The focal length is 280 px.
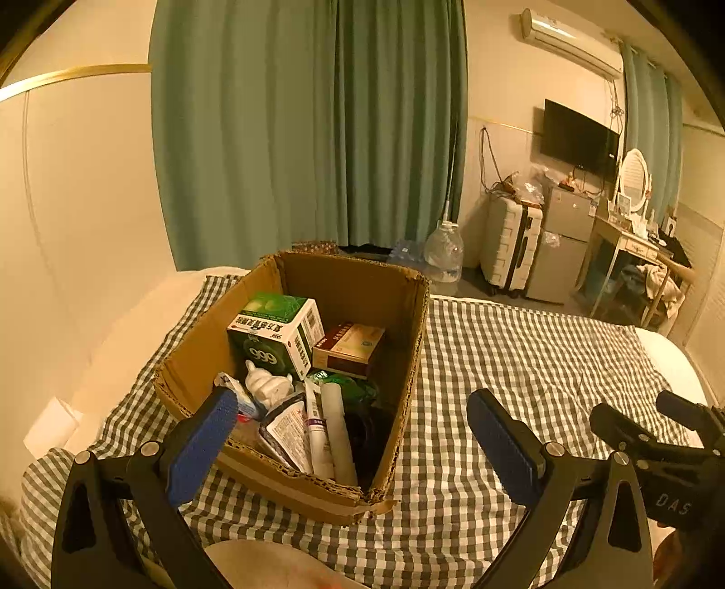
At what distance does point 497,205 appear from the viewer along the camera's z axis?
1.506 meters

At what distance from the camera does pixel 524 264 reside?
1499mm

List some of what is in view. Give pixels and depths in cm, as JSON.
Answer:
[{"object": "flat red-and-cream carton", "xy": [351, 346], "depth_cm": 36.0}, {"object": "glossy green carton", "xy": [274, 337], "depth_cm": 30.3}, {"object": "open box", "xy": [290, 476], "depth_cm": 15.6}]

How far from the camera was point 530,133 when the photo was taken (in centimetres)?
133.4

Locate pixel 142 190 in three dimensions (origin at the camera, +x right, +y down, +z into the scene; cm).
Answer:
(-41.0, -23.5, 39.8)

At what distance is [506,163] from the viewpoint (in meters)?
1.507

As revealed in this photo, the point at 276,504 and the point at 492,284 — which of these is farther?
the point at 492,284

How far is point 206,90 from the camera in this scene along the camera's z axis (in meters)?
0.519

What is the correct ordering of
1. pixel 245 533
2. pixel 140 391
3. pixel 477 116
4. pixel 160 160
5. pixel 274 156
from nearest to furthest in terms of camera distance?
1. pixel 245 533
2. pixel 140 391
3. pixel 160 160
4. pixel 274 156
5. pixel 477 116

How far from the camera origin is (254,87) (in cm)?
71.5

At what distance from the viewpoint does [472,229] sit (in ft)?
5.987

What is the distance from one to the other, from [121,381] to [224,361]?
195 millimetres

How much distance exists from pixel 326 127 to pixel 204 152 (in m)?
1.205

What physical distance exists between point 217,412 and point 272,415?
0.588 ft

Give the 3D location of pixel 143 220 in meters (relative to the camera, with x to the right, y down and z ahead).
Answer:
(-0.415, -0.178, 0.422)

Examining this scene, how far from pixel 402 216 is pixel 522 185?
2.977 ft

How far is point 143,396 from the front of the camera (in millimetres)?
297

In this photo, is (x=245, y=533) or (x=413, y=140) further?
(x=413, y=140)
